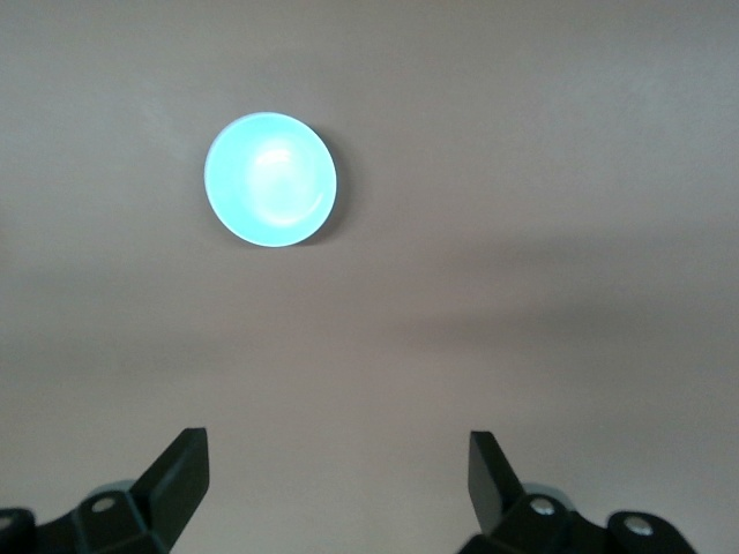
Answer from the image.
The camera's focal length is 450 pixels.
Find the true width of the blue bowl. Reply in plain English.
0.125 meters, roughly.
